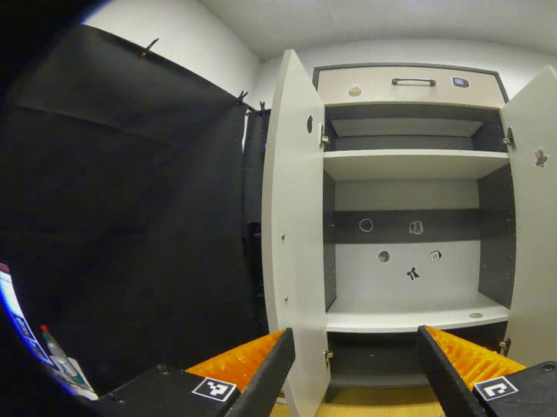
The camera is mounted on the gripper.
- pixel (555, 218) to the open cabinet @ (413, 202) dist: 45.7cm
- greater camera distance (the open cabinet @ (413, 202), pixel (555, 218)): the open cabinet @ (413, 202)
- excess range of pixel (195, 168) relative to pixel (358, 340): 25.1cm
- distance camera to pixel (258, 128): 125.0cm
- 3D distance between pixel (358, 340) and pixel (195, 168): 94.4cm
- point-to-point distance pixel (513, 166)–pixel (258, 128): 114.3cm
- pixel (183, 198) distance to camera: 91.3cm
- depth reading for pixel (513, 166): 35.9cm
